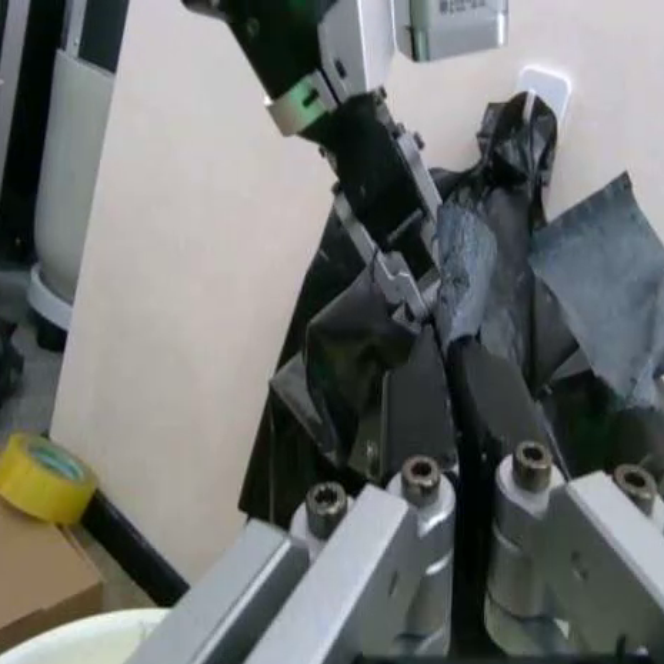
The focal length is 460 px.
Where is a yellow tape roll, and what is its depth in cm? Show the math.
Pixel: (44, 477)
Edges: (25, 513), (62, 446)
Span in the image = sqrt((62 - 25)**2 + (513 - 446)**2) = 77 px
True span ~ 10.6 cm
Distance from the camera = focal length * true span / span in the image = 460 * 10.6 / 77 = 63.3 cm
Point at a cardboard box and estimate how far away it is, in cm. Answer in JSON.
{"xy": [4, 580], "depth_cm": 53.0}
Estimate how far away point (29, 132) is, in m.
1.09
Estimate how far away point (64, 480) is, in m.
0.64
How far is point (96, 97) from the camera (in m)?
0.93
